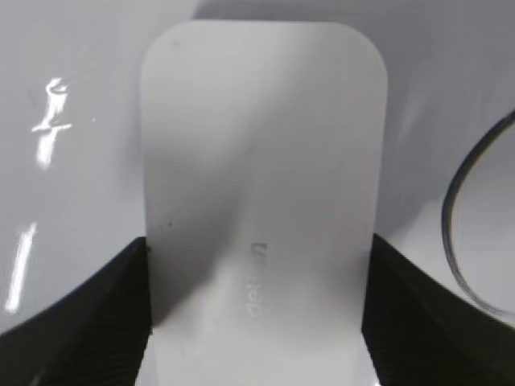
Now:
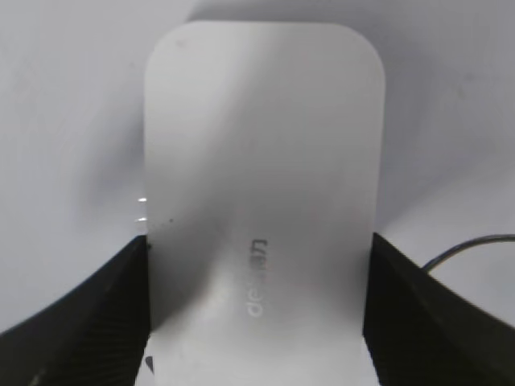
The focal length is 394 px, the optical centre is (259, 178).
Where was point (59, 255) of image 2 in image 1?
[97, 173]
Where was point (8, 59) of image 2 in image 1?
out of view
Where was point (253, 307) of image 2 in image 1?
moved
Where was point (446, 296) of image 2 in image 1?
on the gripper
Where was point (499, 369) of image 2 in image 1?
on the gripper
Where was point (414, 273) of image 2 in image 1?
on the gripper
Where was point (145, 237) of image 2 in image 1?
on the gripper
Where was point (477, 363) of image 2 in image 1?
on the gripper
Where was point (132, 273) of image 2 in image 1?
on the gripper
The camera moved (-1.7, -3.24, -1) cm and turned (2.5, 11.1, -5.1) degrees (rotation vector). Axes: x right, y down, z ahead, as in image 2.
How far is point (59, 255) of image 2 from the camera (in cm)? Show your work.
Match in image 1: (97, 173)
Lens distortion: small
Without the rotation = (97, 173) rotated by (-2.5, -11.1, 5.1) degrees = (-1, 171)
Parallax in y = 171 - 255 = -84 px
Pixels from centre = 171 - 178 = -7 px
Depth = (focal length × move down - pixels from centre × move ahead) / parallax = (394 × (-3.24) - (-7) × (-1)) / (-84) = (-1276.56 - 7) / (-84) = -1283.56 / (-84) = 15.3 cm
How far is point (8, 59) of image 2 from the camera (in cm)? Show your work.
Match in image 1: out of view, so can't triangulate
Estimated depth ≈ 13.7 cm
